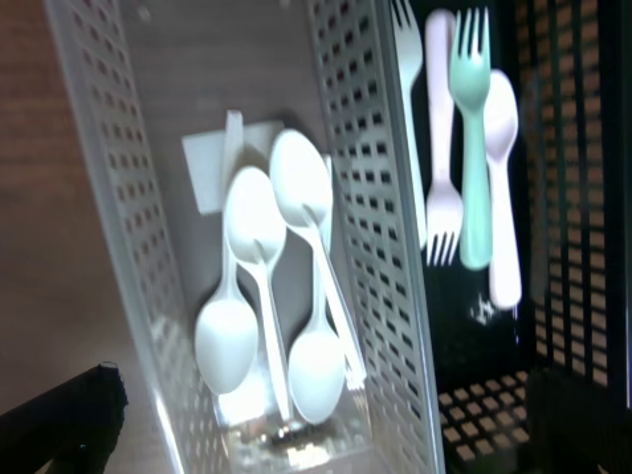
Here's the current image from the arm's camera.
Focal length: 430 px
Compute the displacement from the fingertips to the white fork at pixel (406, 32) in the end-effector frame. I need it in centimeters. Number only. Count right and down and forward as positive.
Answer:
5.0, -7.0, 20.1
To grab the white utensil handle at pixel (506, 285), do I steer left or right?
Answer:
right
Would the white utensil handle at pixel (506, 285) remain out ahead of the end effector after it moves 40 cm forward?
Answer:
No.
